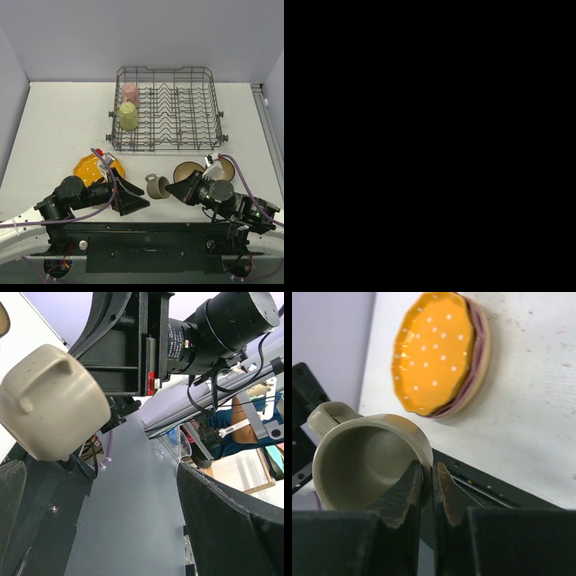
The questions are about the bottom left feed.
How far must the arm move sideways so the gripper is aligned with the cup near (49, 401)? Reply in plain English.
Taken left-right from the claw, the cup near (49, 401) is located 2.7 centimeters to the left.

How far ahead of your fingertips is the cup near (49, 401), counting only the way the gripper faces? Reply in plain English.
The cup near (49, 401) lies ahead of the gripper tips, along the gripper axis, by 2.0 centimeters.

